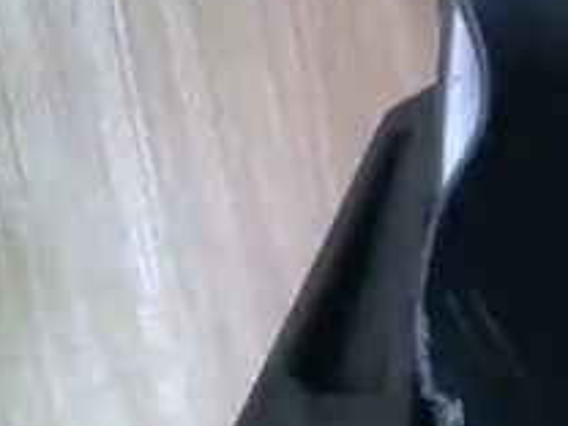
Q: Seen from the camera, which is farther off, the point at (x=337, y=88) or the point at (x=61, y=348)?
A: The farther one is the point at (x=337, y=88).
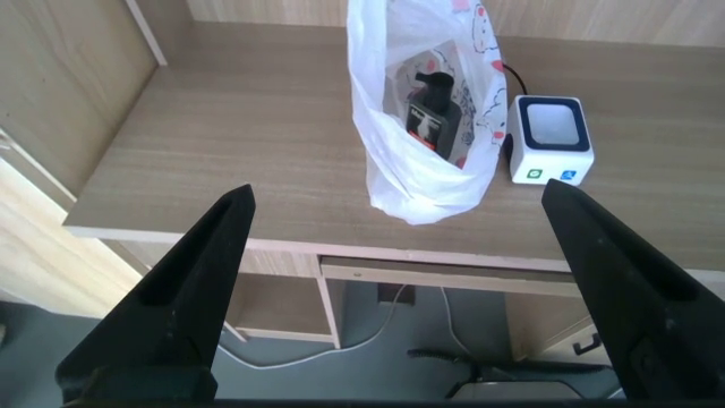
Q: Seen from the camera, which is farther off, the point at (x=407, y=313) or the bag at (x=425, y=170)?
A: The farther one is the point at (x=407, y=313).
